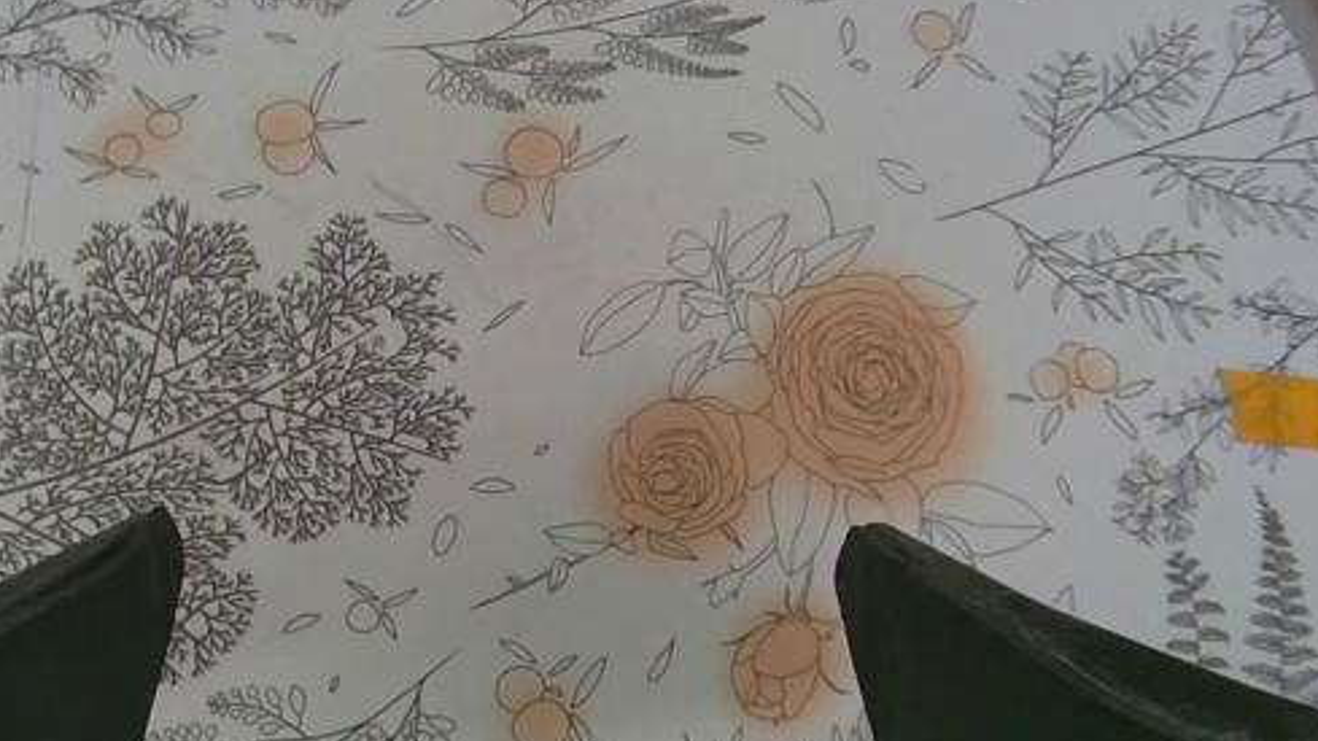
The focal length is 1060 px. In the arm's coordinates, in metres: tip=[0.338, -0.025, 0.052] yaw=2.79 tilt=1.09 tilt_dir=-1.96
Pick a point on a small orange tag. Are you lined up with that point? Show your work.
Small orange tag: pixel (1281, 408)
Going straight down, the gripper lands at: (490, 567)
Offset right in the image ≈ 0.160 m
Offset up in the image ≈ 0.034 m
Image right, in the arm's axes = (cos(yaw), sin(yaw)) = (cos(2.79), sin(2.79)) = (-0.939, 0.344)
Image up, in the arm's axes = (-sin(yaw), cos(yaw)) = (-0.344, -0.939)
Move = offset right * image right + offset up * image up = 0.160 * (-0.939, 0.344) + 0.034 * (-0.344, -0.939) = (-0.162, 0.023) m
Target = tip + move = (0.338, -0.025) + (-0.162, 0.023) = (0.176, -0.002) m
Distance to move = sqrt((-0.162)^2 + 0.023^2) = 0.164 m
Lined up (within 0.02 m)? 0.164 >= 0.02, so no
